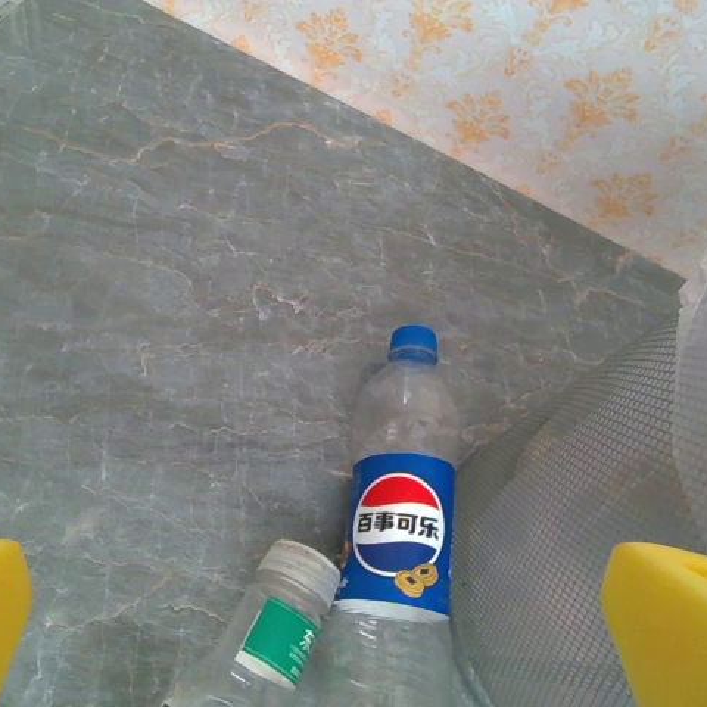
> To crop this photo so the Pepsi bottle @ <401, 516> stays in but the green-labelled bottle @ <279, 632> is cut off, which side should I trim from, right or left?
left
> If a wipe transition reveals the image starting from the left edge, is the gripper revealed after or before the Pepsi bottle @ <401, 516>?
before
